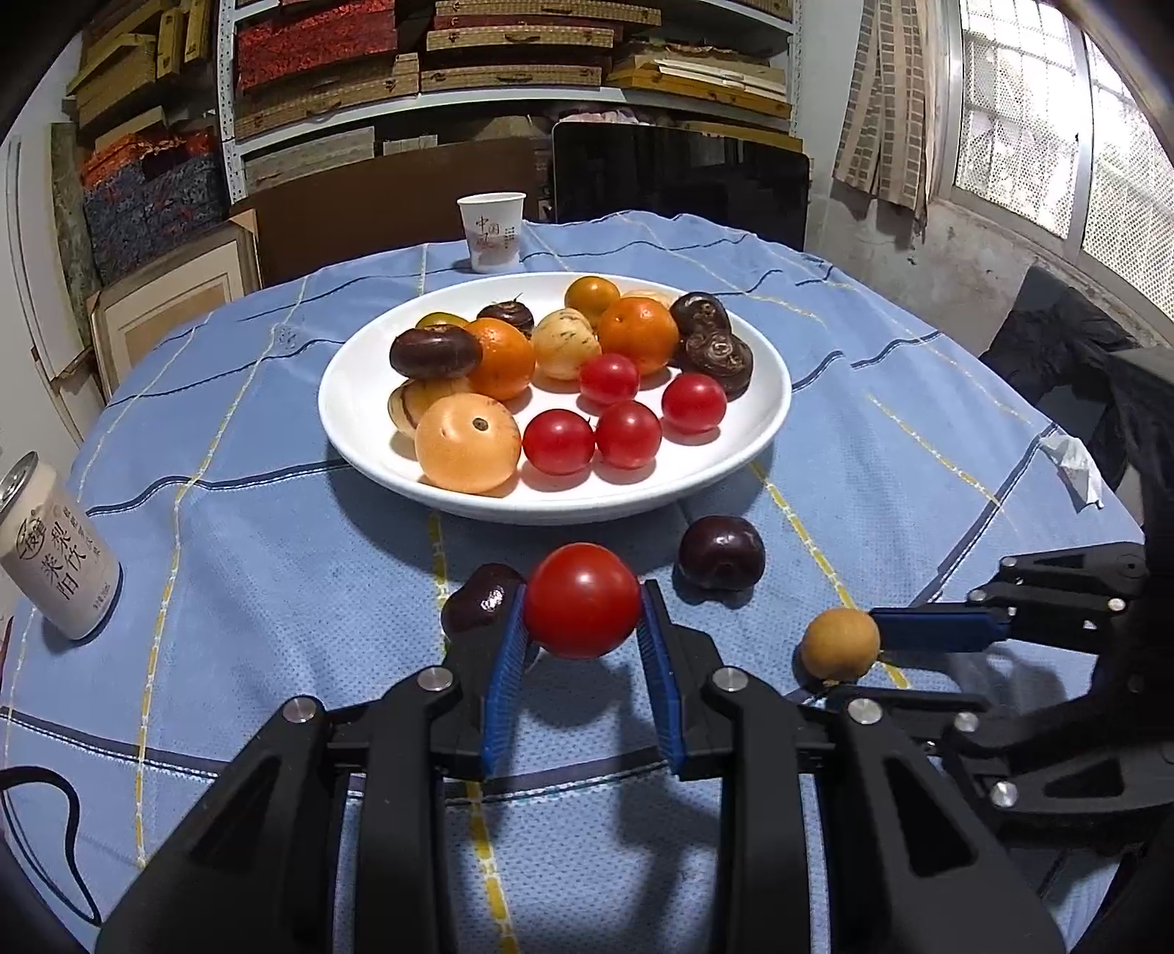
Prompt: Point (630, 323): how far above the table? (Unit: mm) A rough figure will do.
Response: 42 mm

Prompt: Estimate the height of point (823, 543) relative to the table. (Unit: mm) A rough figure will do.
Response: 0 mm

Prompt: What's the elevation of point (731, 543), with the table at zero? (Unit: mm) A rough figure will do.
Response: 22 mm

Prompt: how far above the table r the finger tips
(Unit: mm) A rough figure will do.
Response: 30 mm

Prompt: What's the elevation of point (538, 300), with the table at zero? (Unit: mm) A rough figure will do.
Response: 17 mm

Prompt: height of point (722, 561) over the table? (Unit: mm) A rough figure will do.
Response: 19 mm

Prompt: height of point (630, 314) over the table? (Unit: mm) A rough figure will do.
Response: 46 mm

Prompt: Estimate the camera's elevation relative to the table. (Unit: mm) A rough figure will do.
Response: 146 mm

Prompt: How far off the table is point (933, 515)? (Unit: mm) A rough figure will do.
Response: 0 mm

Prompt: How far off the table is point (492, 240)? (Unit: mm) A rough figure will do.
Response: 33 mm

